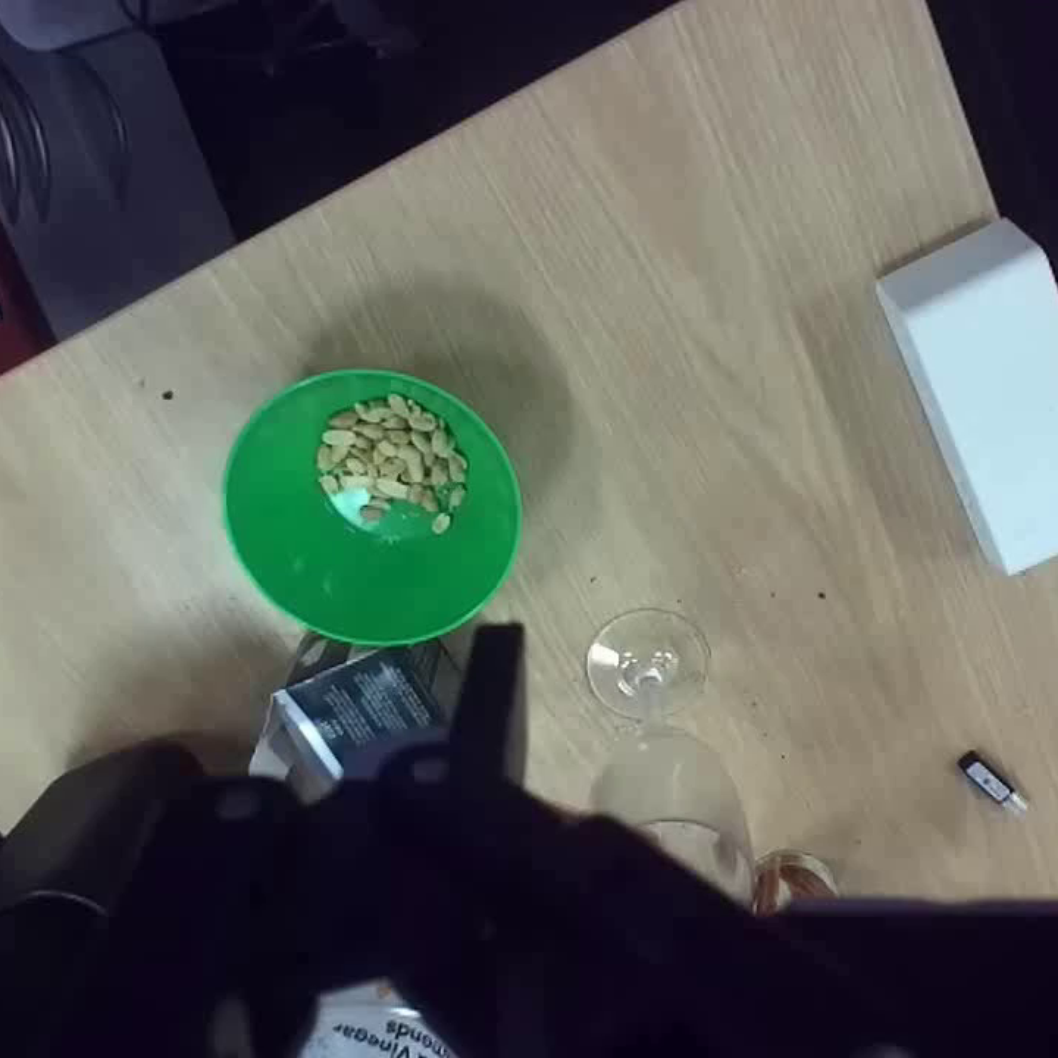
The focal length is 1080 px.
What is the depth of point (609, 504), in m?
0.638
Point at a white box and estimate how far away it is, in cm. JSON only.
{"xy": [1005, 397], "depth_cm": 55.5}
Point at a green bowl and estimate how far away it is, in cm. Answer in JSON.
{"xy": [347, 579], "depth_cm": 60.5}
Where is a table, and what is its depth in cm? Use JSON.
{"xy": [686, 338], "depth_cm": 60.3}
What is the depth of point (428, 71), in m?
1.160
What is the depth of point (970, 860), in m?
0.734
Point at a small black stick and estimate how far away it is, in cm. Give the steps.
Position in the image: (986, 779)
Edges: (961, 756), (1024, 810)
Apparent size = sqrt((1024 - 961)^2 + (810 - 756)^2) = 83 px
Actual size ≈ 5.7 cm
Depth = focal length * actual size / apparent size = 1080 * 5.7 / 83 = 74.2 cm
